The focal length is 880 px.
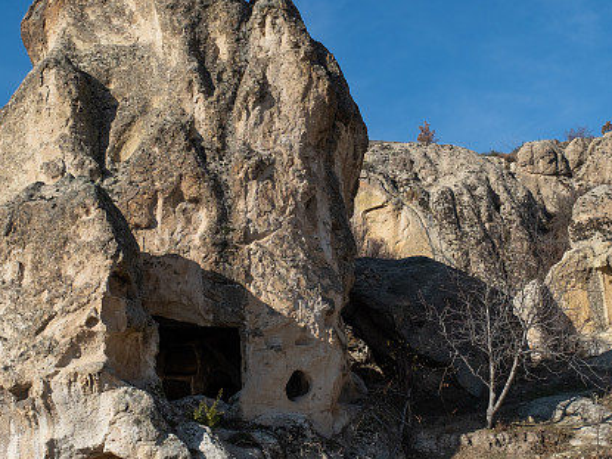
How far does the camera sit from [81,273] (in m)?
10.3

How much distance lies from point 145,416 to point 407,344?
22.8ft

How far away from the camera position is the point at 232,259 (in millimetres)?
12403

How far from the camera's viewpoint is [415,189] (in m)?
31.6

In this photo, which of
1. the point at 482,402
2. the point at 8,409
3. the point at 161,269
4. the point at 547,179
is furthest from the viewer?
the point at 547,179

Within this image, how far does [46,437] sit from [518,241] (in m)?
23.1

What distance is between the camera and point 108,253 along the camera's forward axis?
403 inches

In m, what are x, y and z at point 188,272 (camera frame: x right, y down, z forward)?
(-1.62, 0.59, 12.24)

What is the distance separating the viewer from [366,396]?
1426 centimetres

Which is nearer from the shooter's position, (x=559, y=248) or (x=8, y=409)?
(x=8, y=409)

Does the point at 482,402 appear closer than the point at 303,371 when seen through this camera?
No

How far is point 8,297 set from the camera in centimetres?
1052

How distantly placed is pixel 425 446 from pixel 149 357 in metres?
5.00

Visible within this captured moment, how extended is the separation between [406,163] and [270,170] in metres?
21.9

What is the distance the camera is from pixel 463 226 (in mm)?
30348

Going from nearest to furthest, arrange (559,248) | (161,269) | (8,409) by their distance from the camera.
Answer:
(8,409) < (161,269) < (559,248)

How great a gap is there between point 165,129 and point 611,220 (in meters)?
13.6

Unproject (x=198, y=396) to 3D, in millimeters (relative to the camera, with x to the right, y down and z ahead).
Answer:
(-1419, 2208, 11752)

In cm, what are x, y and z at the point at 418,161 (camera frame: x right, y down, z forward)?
(452, -273, 3529)

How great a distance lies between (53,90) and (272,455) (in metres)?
6.42

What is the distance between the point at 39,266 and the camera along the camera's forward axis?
10.5m

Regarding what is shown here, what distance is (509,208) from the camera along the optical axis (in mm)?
31615

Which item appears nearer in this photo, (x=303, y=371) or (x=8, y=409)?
(x=8, y=409)
